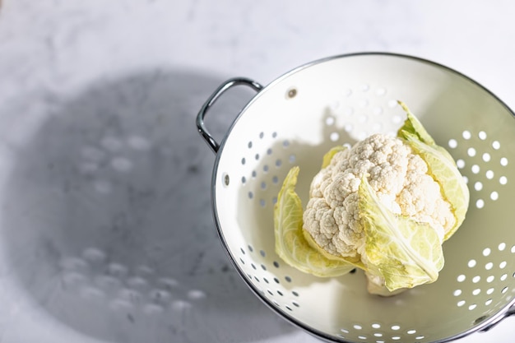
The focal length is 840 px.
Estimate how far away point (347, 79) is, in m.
0.739
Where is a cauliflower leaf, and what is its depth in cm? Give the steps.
Pixel: (437, 167)
Opposite edges: (399, 101), (463, 220)
Size in the image = √((463 − 399)² + (220 − 101)²) = 135 px
Actual size ≈ 10.9 cm
Distance from the camera = focal length × actual size ÷ size in the image = 840 × 10.9 ÷ 135 = 67.8 cm
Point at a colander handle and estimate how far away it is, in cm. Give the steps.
Pixel: (212, 102)
Opposite edges: (201, 135), (241, 77)
Size in the image = √((241 − 201)² + (135 − 77)²) = 70 px
Actual size ≈ 5.9 cm
Distance from the camera = focal length × actual size ÷ size in the image = 840 × 5.9 ÷ 70 = 70.8 cm
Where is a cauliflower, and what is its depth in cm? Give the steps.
Pixel: (375, 211)
Opposite edges: (276, 249), (461, 177)
Size in the image = √((461 − 276)² + (249 − 177)²) = 199 px
Actual size ≈ 15.8 cm
Distance from the camera = focal length × actual size ÷ size in the image = 840 × 15.8 ÷ 199 = 66.7 cm
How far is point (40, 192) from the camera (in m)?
0.777
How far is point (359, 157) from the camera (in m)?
0.688
